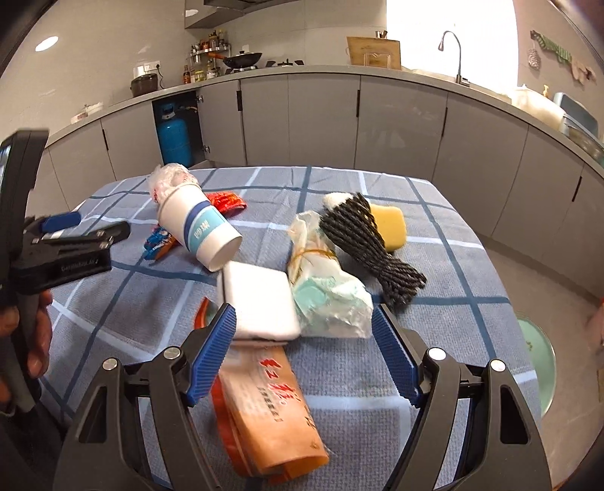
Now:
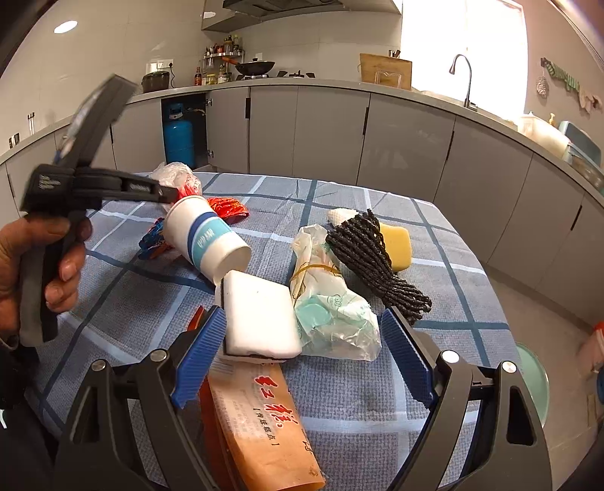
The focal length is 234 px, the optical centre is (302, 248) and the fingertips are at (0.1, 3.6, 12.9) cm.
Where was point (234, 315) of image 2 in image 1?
[234, 302]
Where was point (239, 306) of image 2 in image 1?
[238, 293]
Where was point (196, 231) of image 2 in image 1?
[191, 223]
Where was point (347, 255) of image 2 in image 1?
[340, 238]
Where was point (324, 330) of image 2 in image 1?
[321, 311]
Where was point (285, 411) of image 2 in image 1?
[289, 390]
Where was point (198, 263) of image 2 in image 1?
[195, 253]
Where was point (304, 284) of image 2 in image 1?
[301, 268]
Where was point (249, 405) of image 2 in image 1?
[254, 385]
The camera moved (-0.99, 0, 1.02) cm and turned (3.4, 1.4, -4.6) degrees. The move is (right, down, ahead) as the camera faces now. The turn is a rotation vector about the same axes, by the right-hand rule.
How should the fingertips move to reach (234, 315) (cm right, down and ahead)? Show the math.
In image 1: (234, 302)
Lens distortion: small
With the camera's turn undone = (234, 302) rotated by (-3.4, -1.4, 4.6) degrees = (222, 311)
Shift in x = 222 − 234 = -12 px
Pixels from centre = 222 − 302 = -80 px
Depth = (focal length × move right − pixels from centre × move ahead) ÷ shift = (234 × (-0.99) − (-80) × 1.02) ÷ (-12) = (-231.66 − (-81.6)) ÷ (-12) = -150.06 ÷ (-12) = 12.5 cm
Right of the camera ≈ -3.9 cm
Down from the camera ≈ 3.8 cm
Offset = (right, down, depth) − fingertips = (-3.9, 3.8, 12.5) − (0.1, 3.6, 12.9) = (-4.0, 0.2, -0.4) cm
Would the fingertips close on that exact spot? maybe
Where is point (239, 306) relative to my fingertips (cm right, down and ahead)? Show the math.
In image 1: (238, 293)
Lens distortion: small
With the camera's turn undone = (238, 293) rotated by (-3.4, -1.4, 4.6) degrees = (227, 302)
Shift in x = 227 − 239 = -12 px
Pixels from centre = 227 − 302 = -75 px
Depth = (focal length × move right − pixels from centre × move ahead) ÷ shift = (234 × (-0.99) − (-75) × 1.02) ÷ (-12) = (-231.66 − (-76.5)) ÷ (-12) = -155.16 ÷ (-12) = 12.9 cm
Right of the camera ≈ -3.7 cm
Down from the camera ≈ 3.4 cm
Offset = (right, down, depth) − fingertips = (-3.7, 3.4, 12.9) − (0.1, 3.6, 12.9) = (-3.8, -0.2, 0.0) cm
Would the fingertips close on that exact spot? maybe
